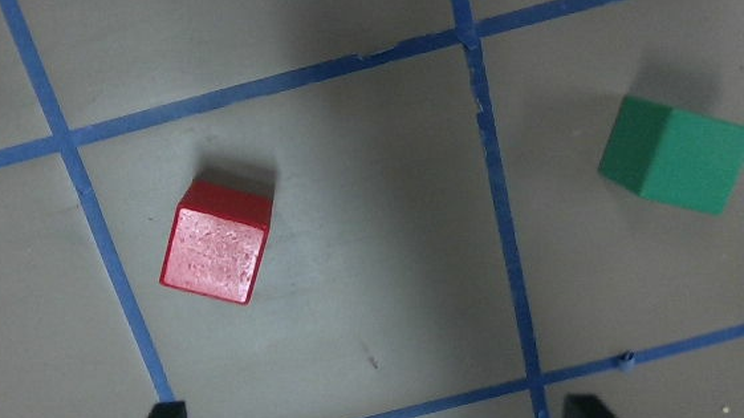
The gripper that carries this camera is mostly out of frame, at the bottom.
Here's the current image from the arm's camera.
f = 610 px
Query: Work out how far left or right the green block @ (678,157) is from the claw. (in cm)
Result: 17.1 cm to the right
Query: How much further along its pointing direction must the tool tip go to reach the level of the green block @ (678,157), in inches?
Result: 6.7 in
